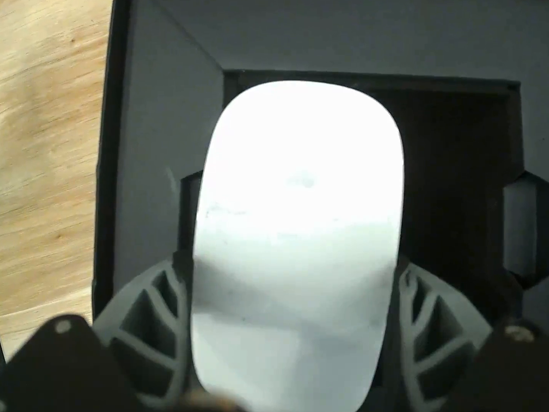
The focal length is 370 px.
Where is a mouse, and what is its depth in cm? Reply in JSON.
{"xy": [295, 236], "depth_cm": 9.9}
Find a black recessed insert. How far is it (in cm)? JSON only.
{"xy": [176, 35], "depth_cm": 14.7}
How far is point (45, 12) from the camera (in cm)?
29.8
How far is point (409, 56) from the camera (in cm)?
14.8
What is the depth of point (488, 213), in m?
0.17
